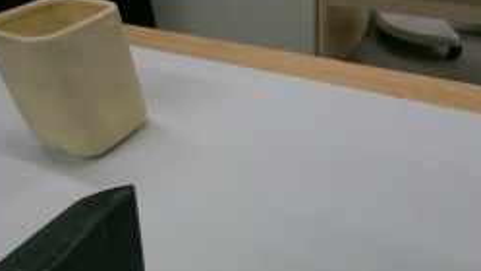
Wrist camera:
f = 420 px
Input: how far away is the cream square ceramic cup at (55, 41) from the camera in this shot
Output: 11.3 inches
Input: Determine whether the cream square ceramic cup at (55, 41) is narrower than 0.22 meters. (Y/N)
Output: Y
